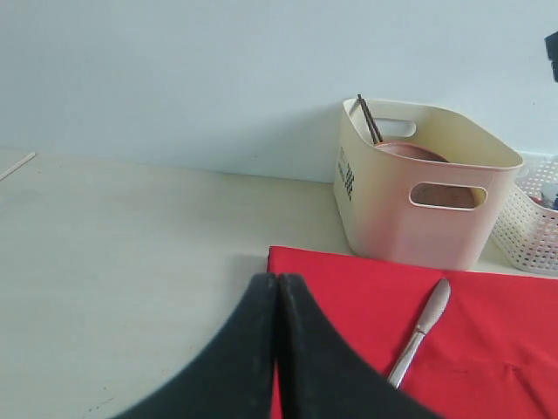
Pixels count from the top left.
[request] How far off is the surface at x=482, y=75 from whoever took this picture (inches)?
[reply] 23in
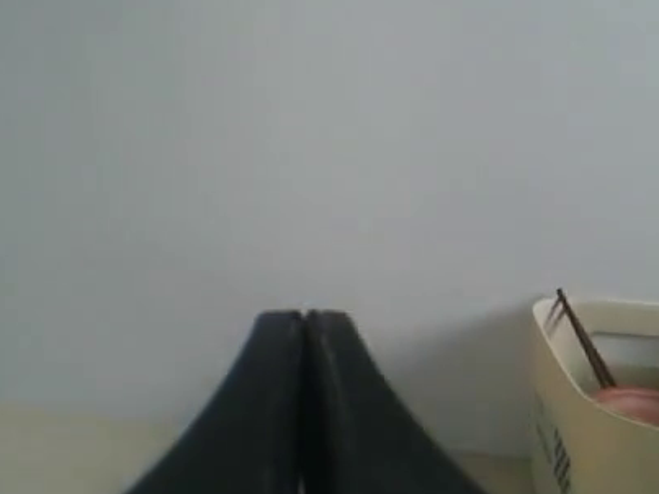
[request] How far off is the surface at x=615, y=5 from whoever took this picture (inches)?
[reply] 22in
